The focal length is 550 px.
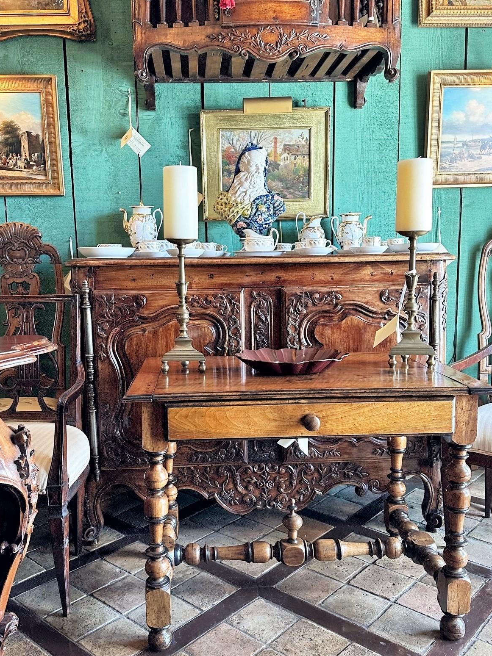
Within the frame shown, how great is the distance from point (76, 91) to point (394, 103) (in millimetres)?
1760

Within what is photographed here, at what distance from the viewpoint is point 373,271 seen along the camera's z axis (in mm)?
2525

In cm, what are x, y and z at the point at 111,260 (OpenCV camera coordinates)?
(-60, -30, 240)

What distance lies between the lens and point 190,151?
9.90 feet

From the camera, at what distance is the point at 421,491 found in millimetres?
3042

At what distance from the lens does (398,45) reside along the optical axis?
8.30 feet

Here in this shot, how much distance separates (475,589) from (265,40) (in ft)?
7.80

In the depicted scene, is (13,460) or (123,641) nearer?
(13,460)

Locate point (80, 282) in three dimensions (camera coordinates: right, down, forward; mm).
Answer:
(-741, -204, 2413)

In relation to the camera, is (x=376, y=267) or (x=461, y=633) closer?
(x=461, y=633)

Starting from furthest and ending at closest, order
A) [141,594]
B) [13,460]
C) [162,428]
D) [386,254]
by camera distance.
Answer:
1. [386,254]
2. [141,594]
3. [162,428]
4. [13,460]

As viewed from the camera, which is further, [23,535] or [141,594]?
[141,594]

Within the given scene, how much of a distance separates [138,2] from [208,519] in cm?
242

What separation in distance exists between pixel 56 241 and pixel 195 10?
1.37 meters

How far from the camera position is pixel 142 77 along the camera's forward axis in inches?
96.1

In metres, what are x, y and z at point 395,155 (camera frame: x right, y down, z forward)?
(0.84, -0.98, 3.13)

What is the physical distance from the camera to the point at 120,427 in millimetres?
2521

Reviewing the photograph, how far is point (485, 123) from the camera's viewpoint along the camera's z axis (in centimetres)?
316

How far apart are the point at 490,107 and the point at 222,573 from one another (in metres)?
2.85

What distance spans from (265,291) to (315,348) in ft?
1.44

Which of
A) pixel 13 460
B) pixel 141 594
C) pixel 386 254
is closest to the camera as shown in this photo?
pixel 13 460

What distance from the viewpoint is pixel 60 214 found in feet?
9.84

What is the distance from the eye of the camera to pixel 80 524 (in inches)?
91.9
